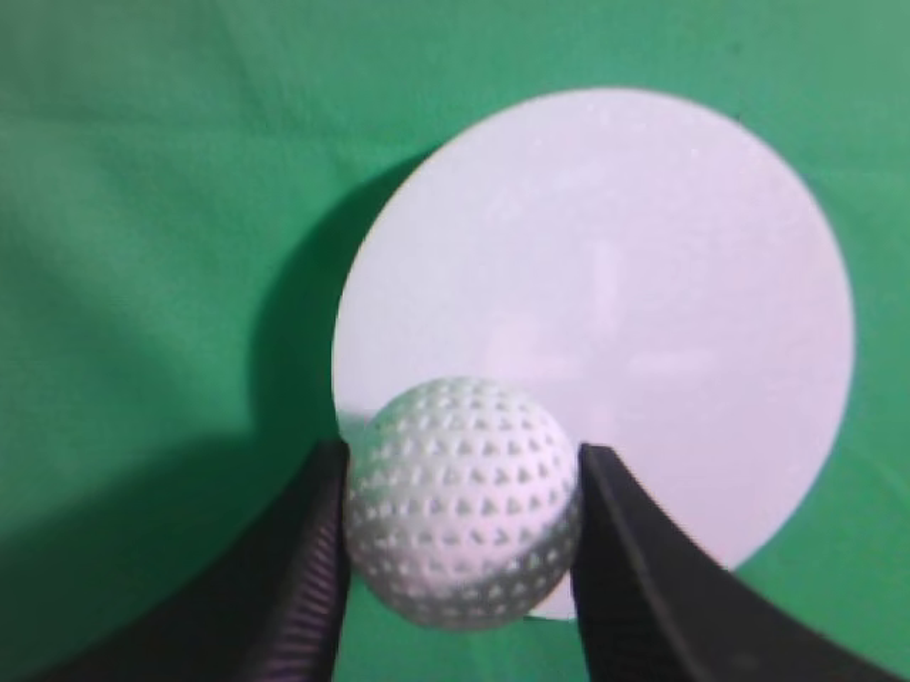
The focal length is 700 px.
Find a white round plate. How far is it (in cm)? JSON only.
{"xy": [605, 252], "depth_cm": 15.8}
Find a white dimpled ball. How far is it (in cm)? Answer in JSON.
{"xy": [462, 515], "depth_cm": 9.8}
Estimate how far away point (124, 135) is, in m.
0.165
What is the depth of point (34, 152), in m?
0.166
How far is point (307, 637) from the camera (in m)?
0.079
